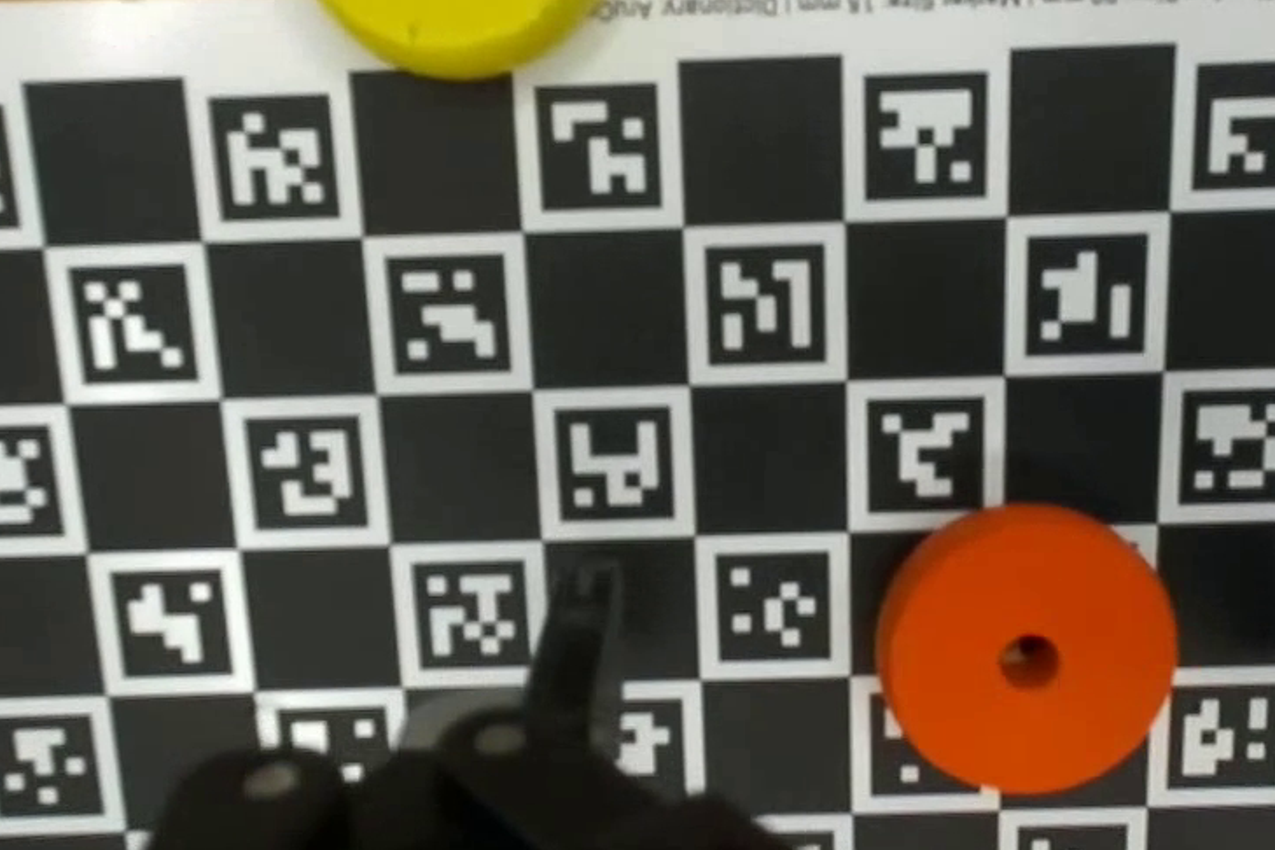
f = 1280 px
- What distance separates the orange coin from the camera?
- Approx. 158 millimetres.
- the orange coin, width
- Approx. 37 millimetres.
